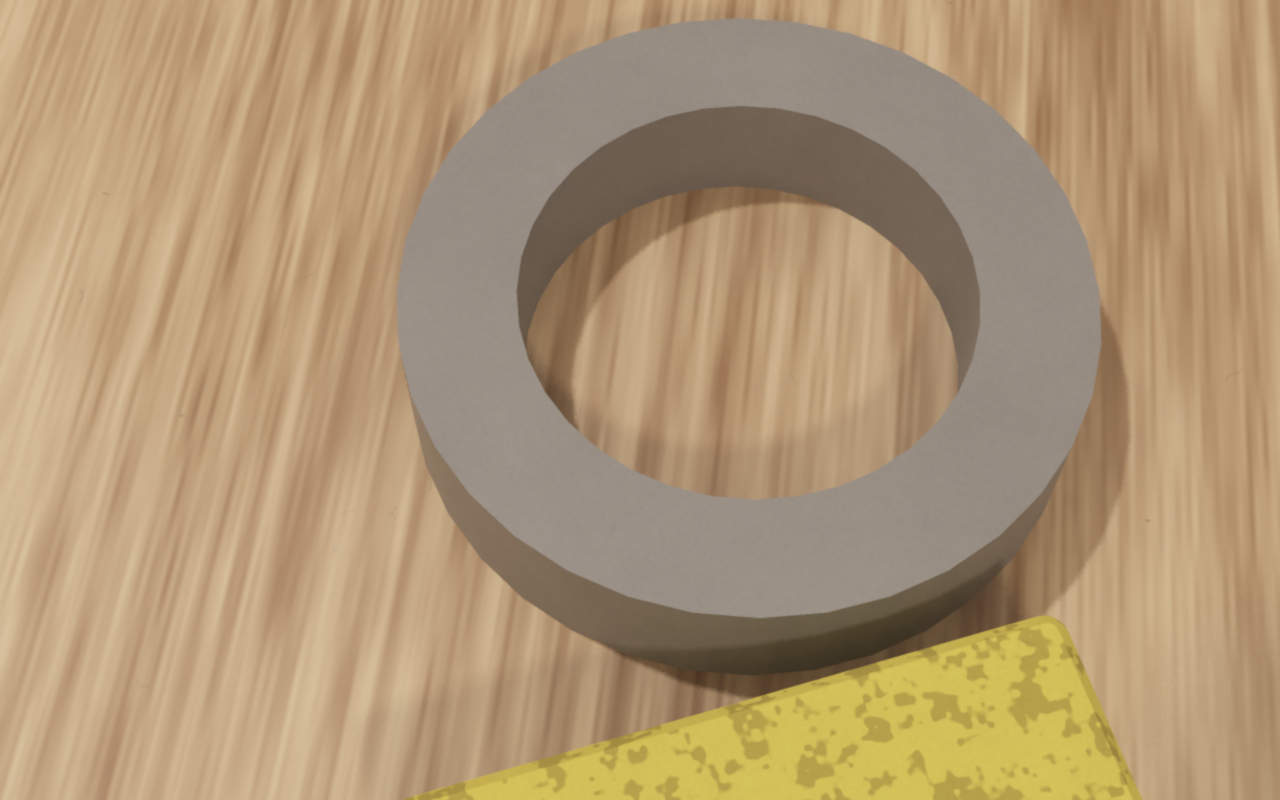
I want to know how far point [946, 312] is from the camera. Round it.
33 centimeters
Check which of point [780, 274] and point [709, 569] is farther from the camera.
point [780, 274]
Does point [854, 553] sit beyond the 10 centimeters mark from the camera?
yes
